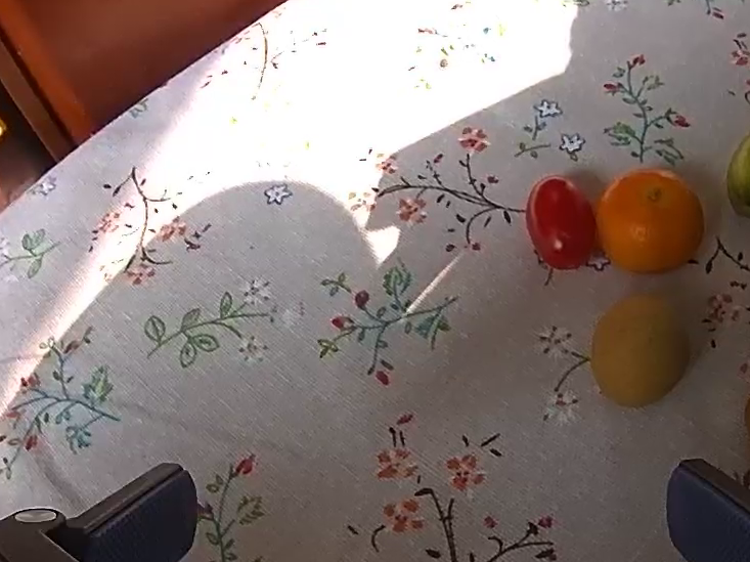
With y measured upward from the image's bottom edge, which of the red cherry tomato near (560, 223) or the brown kiwi-like fruit near (638, 349) comes first when sorting by y descending? Answer: The red cherry tomato.
Which side of the brown kiwi-like fruit near (638, 349) do I nudge, left or right, so it ends up farther from the middle of the image? Answer: Left.
Discarding the one that sits lower in the picture, which of the brown kiwi-like fruit near (638, 349) or the red cherry tomato near (560, 223) is kept? Answer: The red cherry tomato.
